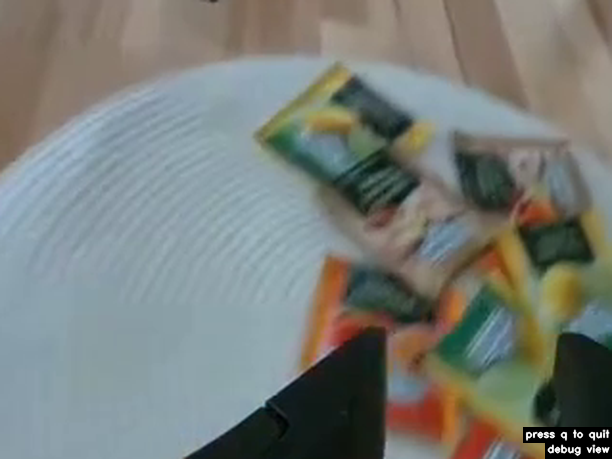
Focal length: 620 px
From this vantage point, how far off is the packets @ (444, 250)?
288 millimetres
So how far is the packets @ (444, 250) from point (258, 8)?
190 millimetres
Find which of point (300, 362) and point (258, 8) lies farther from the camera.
point (258, 8)
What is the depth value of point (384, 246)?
285 millimetres
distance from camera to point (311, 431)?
68 millimetres
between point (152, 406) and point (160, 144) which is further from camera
point (160, 144)
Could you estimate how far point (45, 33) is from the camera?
336 millimetres
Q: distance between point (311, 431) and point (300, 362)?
185 millimetres
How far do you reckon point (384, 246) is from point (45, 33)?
197 millimetres
